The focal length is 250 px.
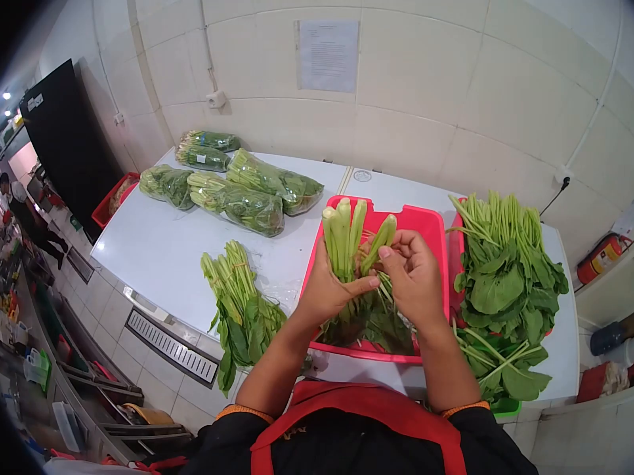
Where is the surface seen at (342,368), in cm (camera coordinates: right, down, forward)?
(6.0, 34.8, 58.3)

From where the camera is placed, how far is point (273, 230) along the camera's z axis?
80.4 cm

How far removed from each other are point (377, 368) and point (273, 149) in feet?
3.599

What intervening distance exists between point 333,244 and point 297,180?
52.3 centimetres

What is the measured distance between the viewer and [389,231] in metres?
0.295

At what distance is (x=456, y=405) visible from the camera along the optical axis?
289mm

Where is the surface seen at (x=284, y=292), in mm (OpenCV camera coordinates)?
(-97, 162, 705)

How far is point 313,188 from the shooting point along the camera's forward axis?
827 mm

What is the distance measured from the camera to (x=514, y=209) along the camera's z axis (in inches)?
22.08

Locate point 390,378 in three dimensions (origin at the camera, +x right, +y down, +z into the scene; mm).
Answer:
(183, 372, 543)

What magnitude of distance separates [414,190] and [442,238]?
41.4 centimetres

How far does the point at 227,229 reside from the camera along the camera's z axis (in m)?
0.875

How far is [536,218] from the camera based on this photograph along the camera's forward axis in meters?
0.569

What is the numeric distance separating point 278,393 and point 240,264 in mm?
464

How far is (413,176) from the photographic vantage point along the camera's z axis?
3.343 ft

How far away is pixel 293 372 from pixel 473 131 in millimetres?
1016

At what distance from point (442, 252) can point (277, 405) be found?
0.535 m

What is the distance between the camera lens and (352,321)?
45.3 centimetres
